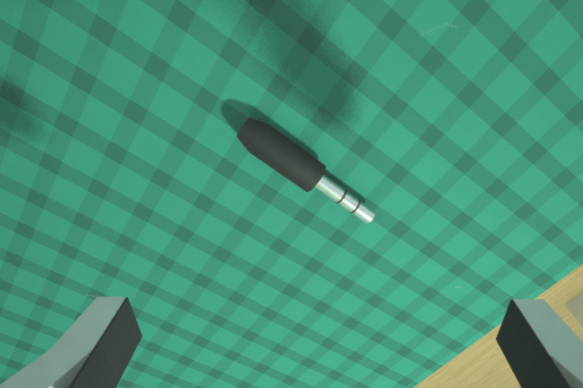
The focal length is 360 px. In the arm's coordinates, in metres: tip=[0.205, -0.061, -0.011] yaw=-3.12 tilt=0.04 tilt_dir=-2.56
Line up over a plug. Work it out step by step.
Plug: at (297, 165)
Going straight down, the gripper lands at: (311, 207)
Gap right in the picture ≈ -0.004 m
Gap up in the picture ≈ 0.025 m
Picture right, in the arm's axes = (cos(yaw), sin(yaw)) = (cos(-3.12), sin(-3.12)) = (-1.000, -0.022)
Picture up, in the arm's axes = (-sin(yaw), cos(yaw)) = (0.022, -1.000)
Move = gap right × picture right + gap up × picture up = -0.004 × (-1.000, -0.022) + 0.025 × (0.022, -1.000) = (0.005, -0.025) m
Goal = tip + move = (0.205, -0.061) + (0.005, -0.025) = (0.210, -0.086) m
Distance to move = √(0.005² + (-0.025)²) = 0.025 m
Lined up already (within 0.02 m)? 0.025 ≥ 0.02, so no
